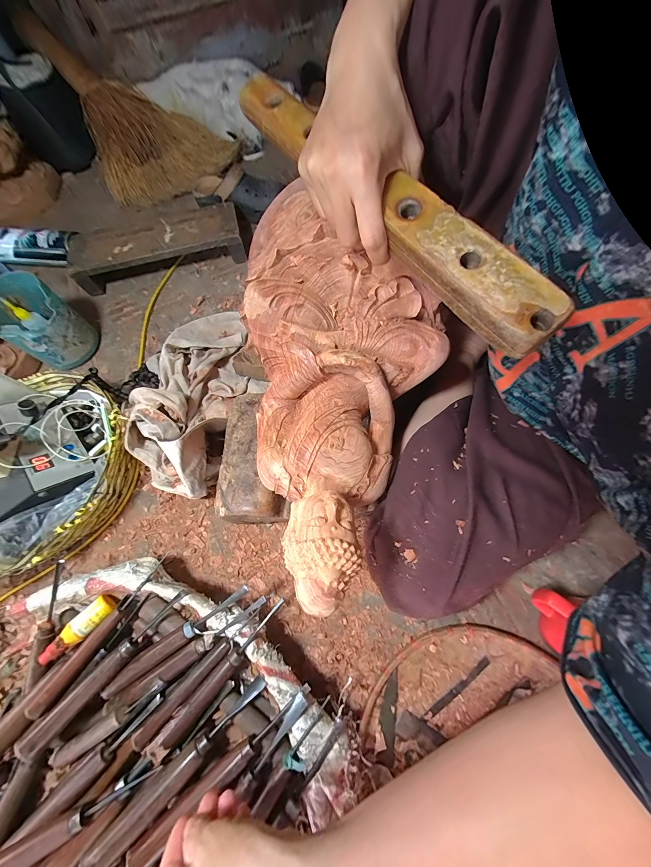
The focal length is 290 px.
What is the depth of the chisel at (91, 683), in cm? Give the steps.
Opposite edges: (128, 643), (17, 758)
Physical size ≈ 16.9 cm
Apparent size = √((128 - 17)² + (758 - 643)²) = 160 px
Depth = focal length × physical size / apparent size = 290 × 16.9 / 160 = 30.6 cm
